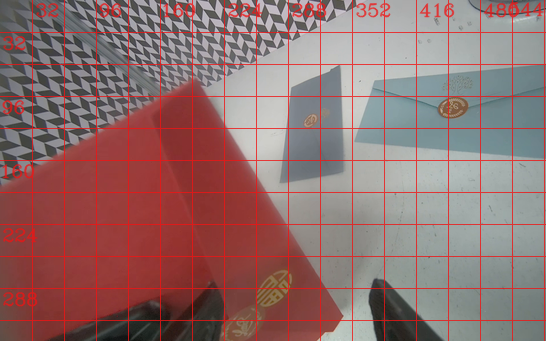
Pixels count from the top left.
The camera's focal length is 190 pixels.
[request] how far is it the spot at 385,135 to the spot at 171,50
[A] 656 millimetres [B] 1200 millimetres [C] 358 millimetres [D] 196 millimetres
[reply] [A] 656 millimetres
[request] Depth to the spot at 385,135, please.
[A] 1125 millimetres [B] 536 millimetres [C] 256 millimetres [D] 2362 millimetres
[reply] [C] 256 millimetres
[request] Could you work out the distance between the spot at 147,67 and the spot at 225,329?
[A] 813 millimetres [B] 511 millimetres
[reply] [A] 813 millimetres
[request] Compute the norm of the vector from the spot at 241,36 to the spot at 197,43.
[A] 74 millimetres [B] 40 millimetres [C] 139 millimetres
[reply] [C] 139 millimetres
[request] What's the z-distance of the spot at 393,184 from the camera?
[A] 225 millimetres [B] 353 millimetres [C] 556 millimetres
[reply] [A] 225 millimetres
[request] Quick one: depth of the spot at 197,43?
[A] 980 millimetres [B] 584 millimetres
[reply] [B] 584 millimetres
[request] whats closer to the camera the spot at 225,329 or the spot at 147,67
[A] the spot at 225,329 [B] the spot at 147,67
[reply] [A] the spot at 225,329
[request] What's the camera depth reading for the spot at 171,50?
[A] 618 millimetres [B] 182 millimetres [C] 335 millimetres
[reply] [A] 618 millimetres
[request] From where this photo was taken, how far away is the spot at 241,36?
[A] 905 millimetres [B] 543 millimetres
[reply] [B] 543 millimetres
